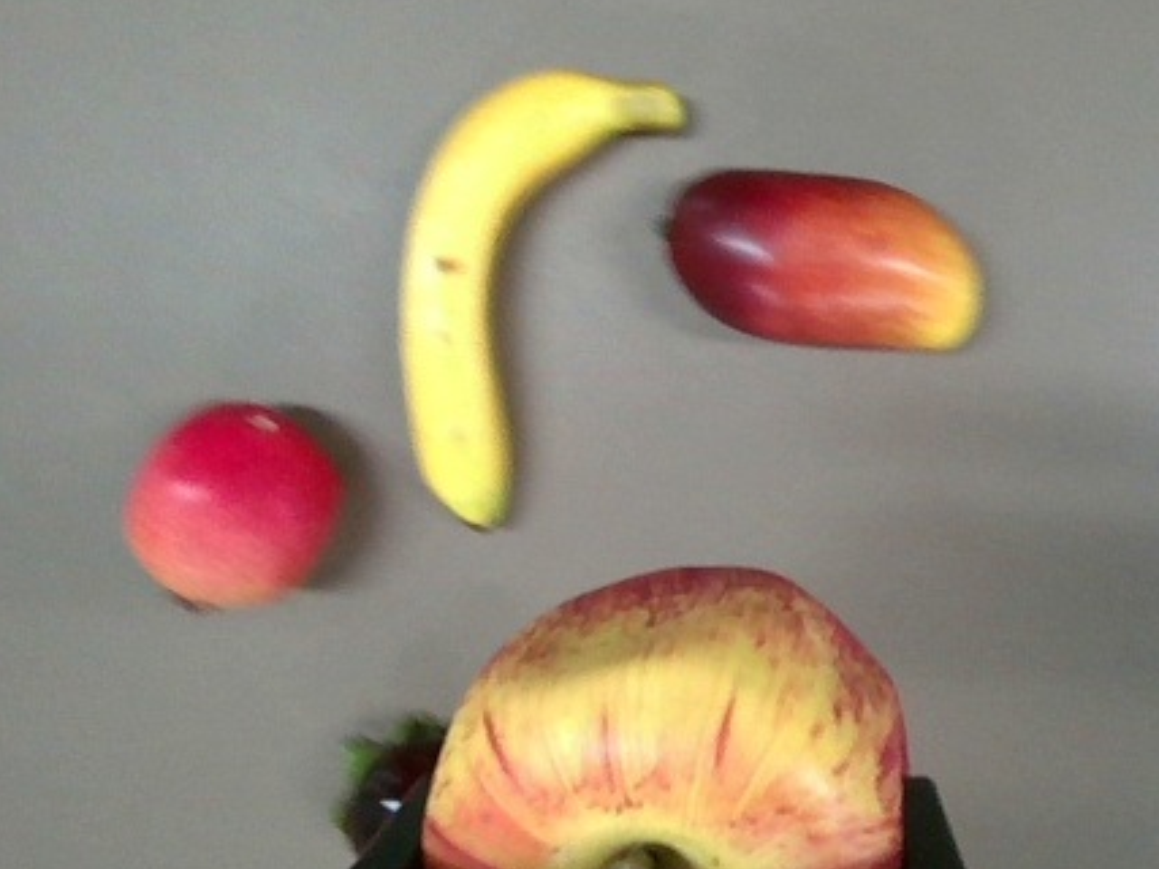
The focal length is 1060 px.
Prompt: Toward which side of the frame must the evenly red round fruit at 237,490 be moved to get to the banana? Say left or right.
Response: right

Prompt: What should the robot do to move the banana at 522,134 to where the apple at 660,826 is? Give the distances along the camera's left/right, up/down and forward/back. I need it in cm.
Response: right by 7.4 centimetres, then down by 16.9 centimetres, then back by 27.8 centimetres

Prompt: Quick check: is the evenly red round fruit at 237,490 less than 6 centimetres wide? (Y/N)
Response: N

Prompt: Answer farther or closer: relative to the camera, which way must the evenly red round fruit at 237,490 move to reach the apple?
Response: closer

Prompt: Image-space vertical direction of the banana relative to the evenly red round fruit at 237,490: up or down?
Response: up

